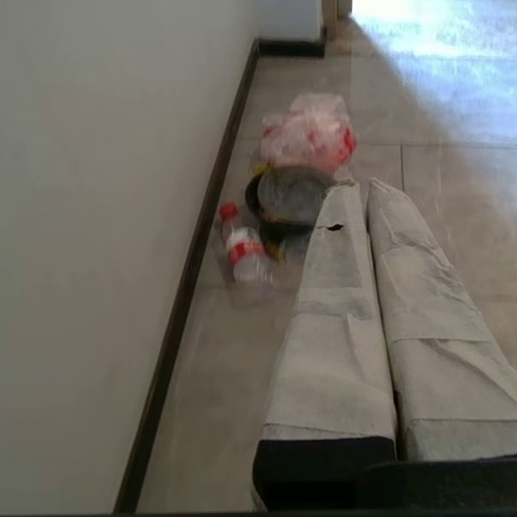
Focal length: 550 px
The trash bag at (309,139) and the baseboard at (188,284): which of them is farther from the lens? trash bag
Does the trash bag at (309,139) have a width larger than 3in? Yep.
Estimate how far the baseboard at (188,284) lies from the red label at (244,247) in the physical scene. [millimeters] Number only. 112
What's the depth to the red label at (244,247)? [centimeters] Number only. 93.4
